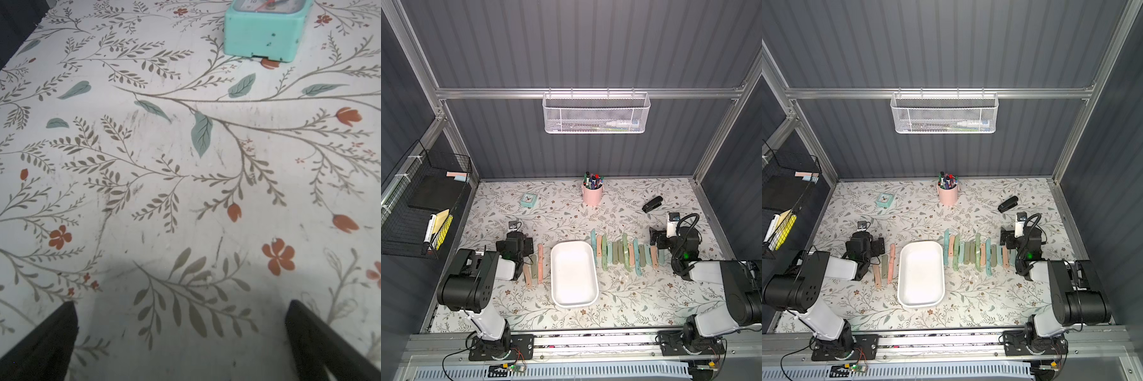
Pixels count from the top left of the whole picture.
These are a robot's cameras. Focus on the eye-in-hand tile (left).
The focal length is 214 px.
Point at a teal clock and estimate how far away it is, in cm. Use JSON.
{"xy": [264, 29], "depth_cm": 16.3}
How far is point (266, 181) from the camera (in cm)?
13.1
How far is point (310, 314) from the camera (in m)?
0.086
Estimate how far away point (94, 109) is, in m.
0.184
